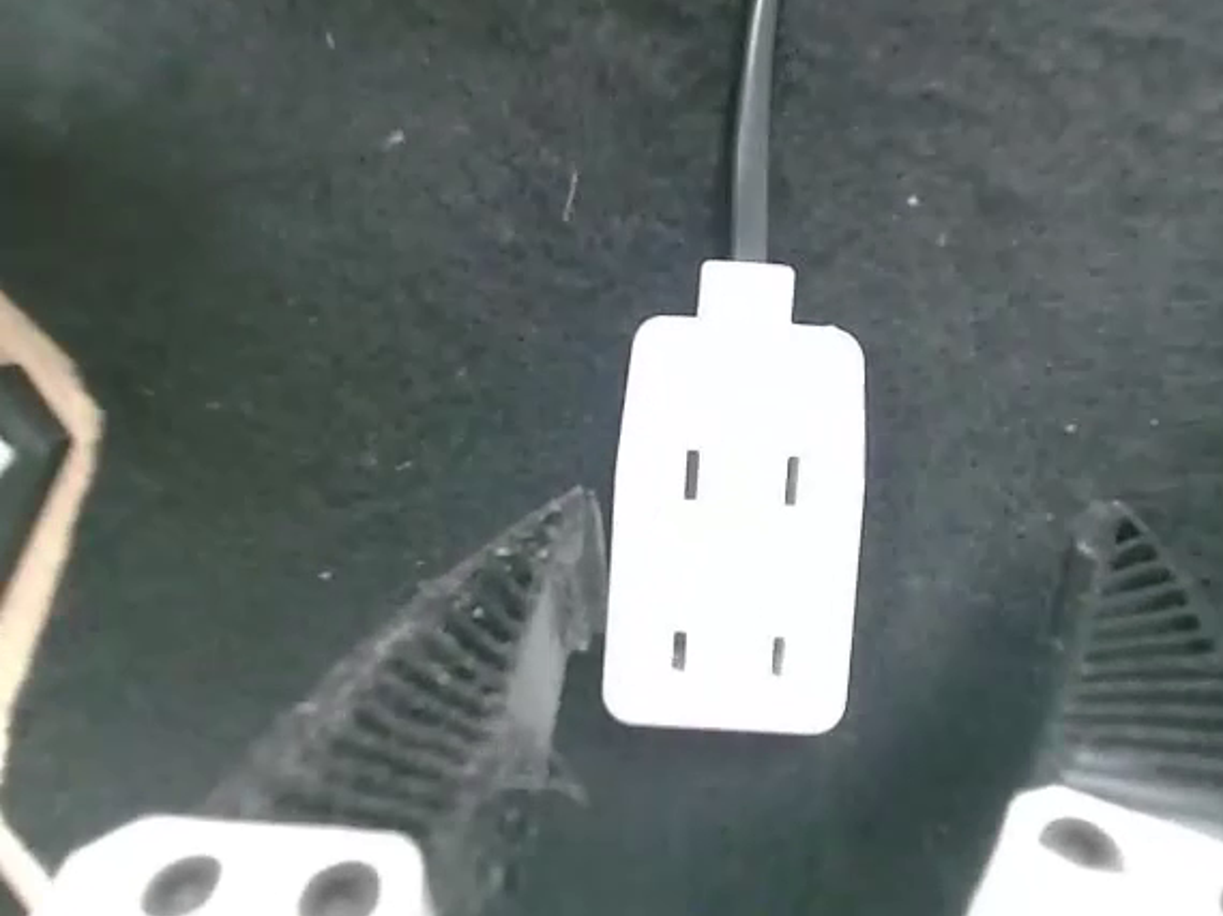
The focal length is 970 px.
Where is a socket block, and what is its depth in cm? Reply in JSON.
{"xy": [734, 518], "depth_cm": 12.4}
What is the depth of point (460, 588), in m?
0.11
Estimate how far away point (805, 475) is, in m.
0.12
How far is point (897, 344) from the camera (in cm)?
13.0
